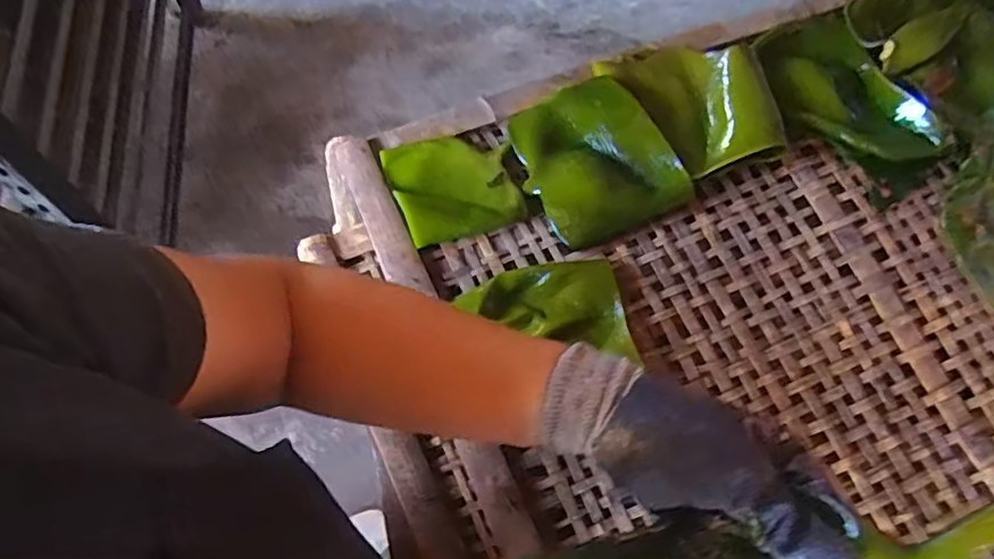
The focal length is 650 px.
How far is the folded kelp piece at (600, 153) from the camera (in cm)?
61.9
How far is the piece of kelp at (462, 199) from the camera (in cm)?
62.8
